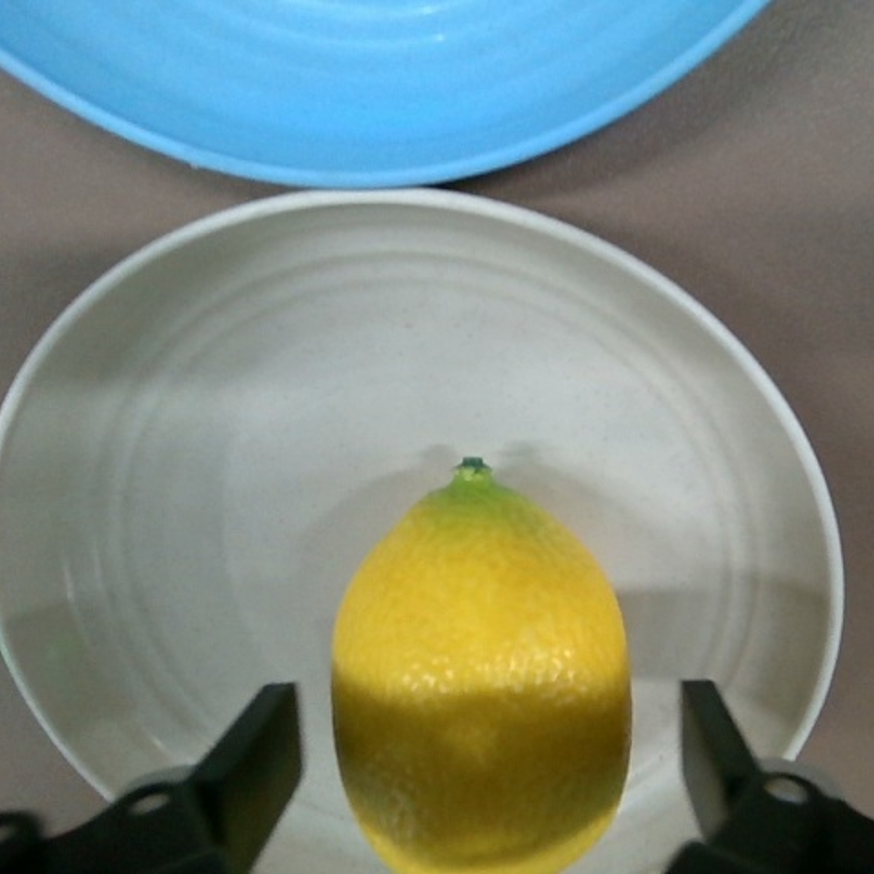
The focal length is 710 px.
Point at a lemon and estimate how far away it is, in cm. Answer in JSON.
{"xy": [481, 669], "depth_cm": 12.9}
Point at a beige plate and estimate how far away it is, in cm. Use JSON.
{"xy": [113, 474], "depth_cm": 16.7}
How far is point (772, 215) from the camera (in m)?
0.148
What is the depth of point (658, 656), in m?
0.180
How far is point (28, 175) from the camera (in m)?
0.158
